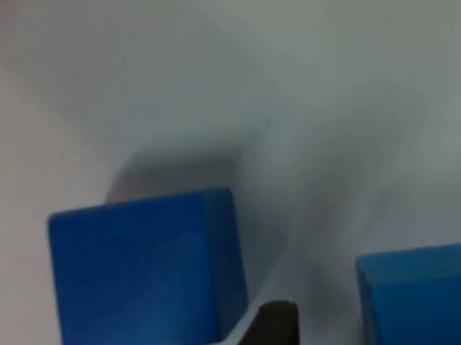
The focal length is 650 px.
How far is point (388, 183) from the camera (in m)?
0.148
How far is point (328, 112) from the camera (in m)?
0.149
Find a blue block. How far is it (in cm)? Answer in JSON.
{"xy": [150, 270], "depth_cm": 11.8}
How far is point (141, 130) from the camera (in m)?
0.149
